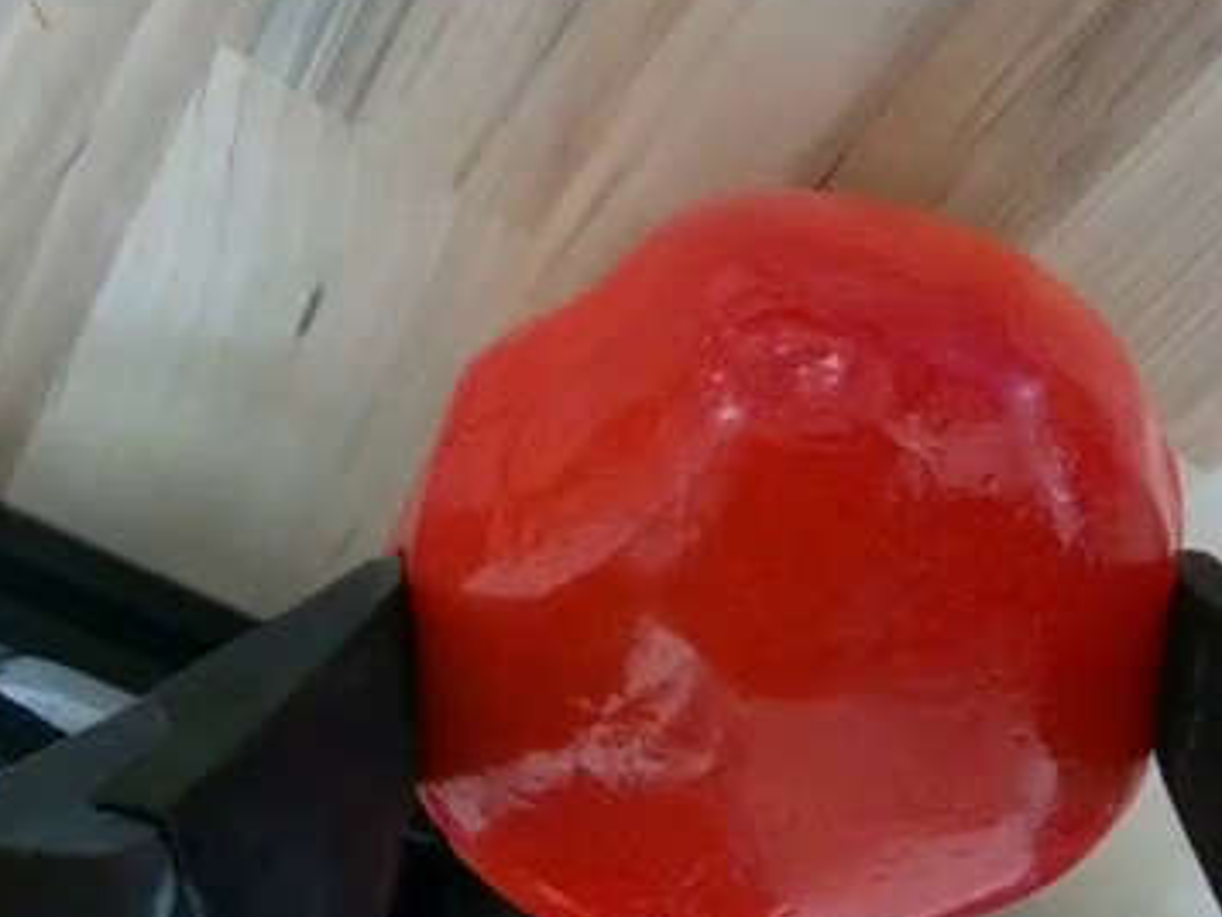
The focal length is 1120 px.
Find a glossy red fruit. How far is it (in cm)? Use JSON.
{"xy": [791, 547], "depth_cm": 8.6}
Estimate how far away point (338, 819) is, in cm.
8.0
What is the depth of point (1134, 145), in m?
0.126
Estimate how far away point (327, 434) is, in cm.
14.4
